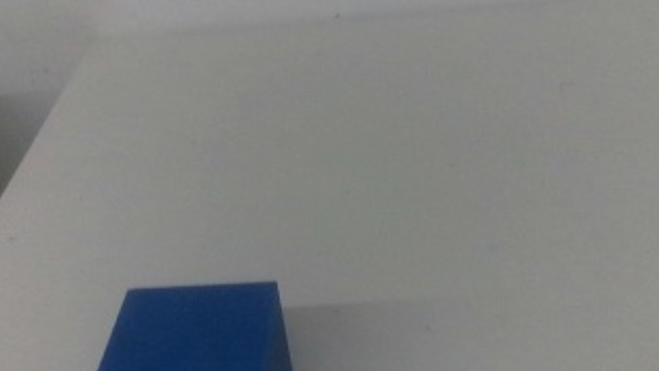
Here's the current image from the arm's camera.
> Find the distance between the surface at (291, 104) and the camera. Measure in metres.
It's roughly 0.511 m from the lens.
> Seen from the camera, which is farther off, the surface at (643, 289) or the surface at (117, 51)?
My answer is the surface at (117, 51).
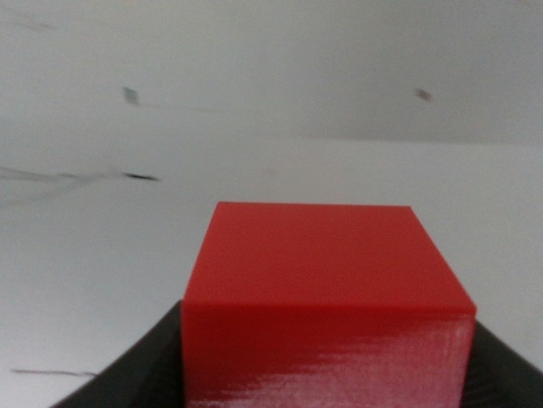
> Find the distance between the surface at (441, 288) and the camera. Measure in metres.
It's roughly 0.110 m from the lens.
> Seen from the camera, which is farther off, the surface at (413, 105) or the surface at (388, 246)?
My answer is the surface at (413, 105).
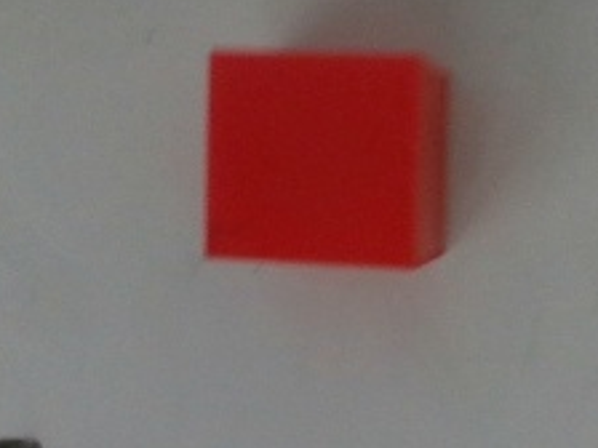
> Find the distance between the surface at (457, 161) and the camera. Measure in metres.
It's roughly 0.313 m from the lens.
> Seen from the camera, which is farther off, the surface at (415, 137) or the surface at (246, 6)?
My answer is the surface at (246, 6).
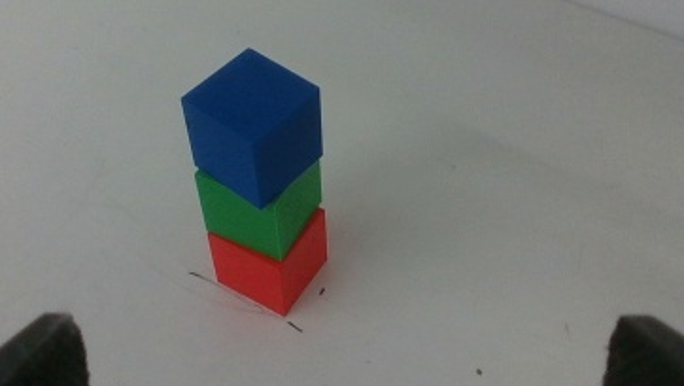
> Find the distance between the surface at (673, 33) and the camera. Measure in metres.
It's roughly 0.670 m from the lens.
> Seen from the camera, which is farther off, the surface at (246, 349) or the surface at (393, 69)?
My answer is the surface at (393, 69).
